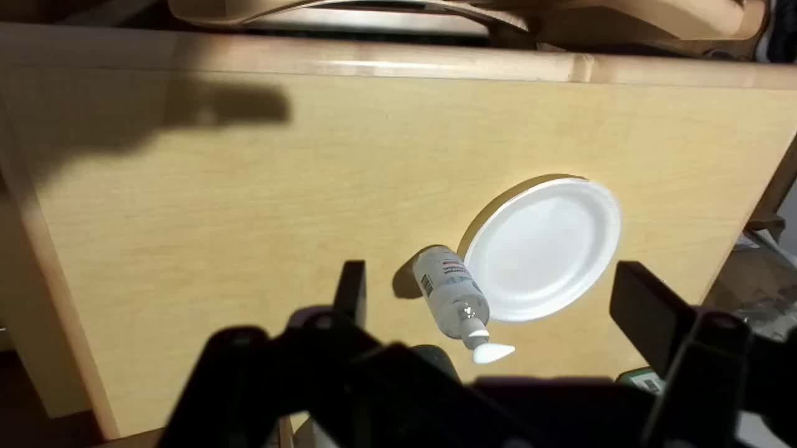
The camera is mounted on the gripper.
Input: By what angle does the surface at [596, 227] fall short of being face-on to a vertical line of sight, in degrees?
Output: 20
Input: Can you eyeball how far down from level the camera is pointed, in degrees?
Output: 54
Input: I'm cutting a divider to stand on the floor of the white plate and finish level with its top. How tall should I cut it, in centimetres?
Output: 1.5
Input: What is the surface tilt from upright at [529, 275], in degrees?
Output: 87
